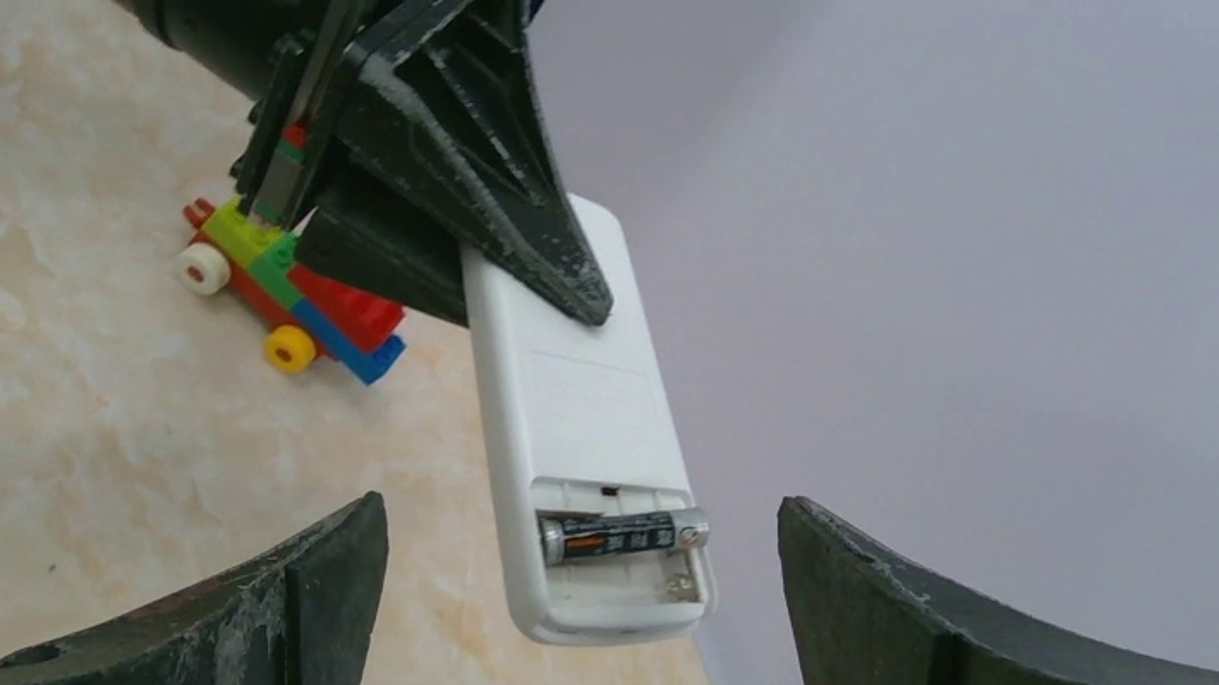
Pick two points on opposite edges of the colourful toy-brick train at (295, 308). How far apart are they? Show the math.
Real span ≈ 13.0 cm
Endpoints: (191, 239), (388, 370)
Span in pixels = √((388 - 191)² + (370 - 239)²) = 237 px
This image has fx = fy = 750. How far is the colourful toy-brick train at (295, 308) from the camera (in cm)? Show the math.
Depth = focal length · real span / span in pixels = 750 · 13.0 / 237 = 41.1 cm
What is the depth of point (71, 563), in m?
0.330
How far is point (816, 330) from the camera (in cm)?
62.1
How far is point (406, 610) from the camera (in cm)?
45.3
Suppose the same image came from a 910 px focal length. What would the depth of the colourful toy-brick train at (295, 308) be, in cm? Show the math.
Depth = focal length · real span / span in pixels = 910 · 13.0 / 237 = 49.9 cm
